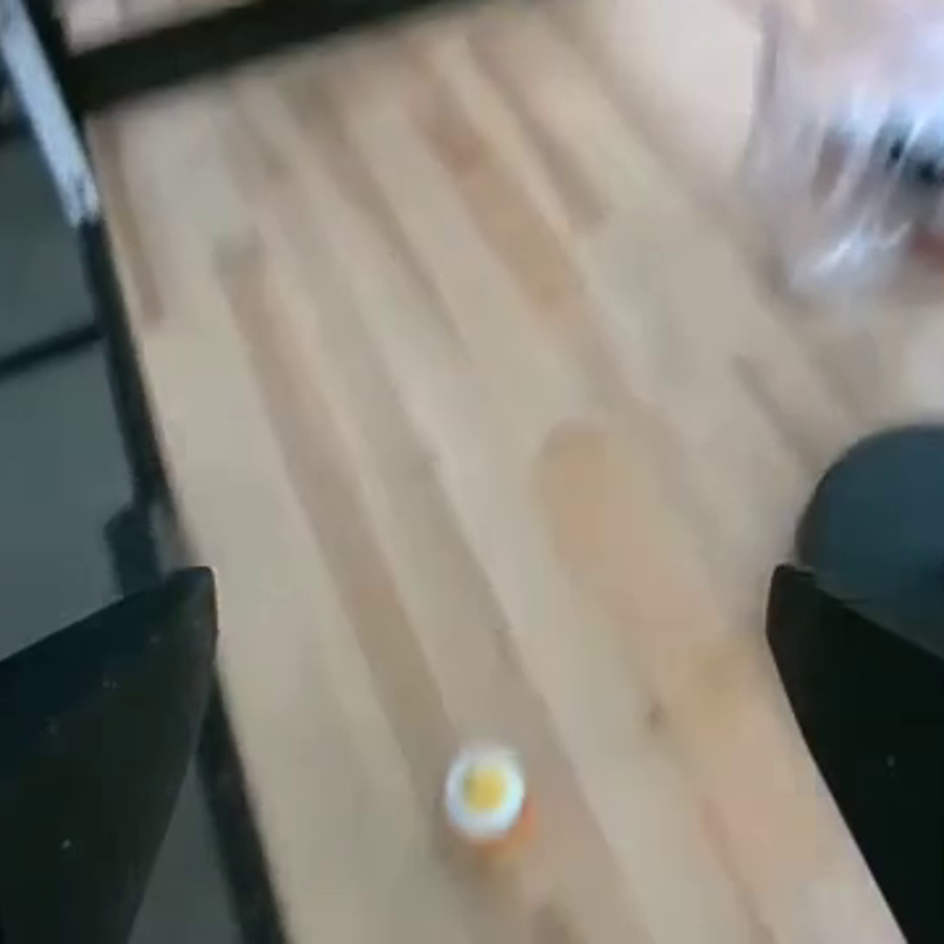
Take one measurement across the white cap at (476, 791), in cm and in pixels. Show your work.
Physical size ≈ 2.8 cm
Opposite edges: (444, 791), (525, 791)
Size in pixels = 525 − 444 = 81 px
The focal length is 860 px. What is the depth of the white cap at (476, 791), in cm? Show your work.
Distance = focal length × physical size / size in pixels = 860 × 2.8 / 81 = 29.7 cm
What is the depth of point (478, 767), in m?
0.290
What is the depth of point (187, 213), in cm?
59.8
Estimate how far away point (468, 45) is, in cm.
67.2
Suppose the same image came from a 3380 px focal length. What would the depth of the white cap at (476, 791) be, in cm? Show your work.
Distance = focal length × physical size / size in pixels = 3380 × 2.8 / 81 = 116.8 cm
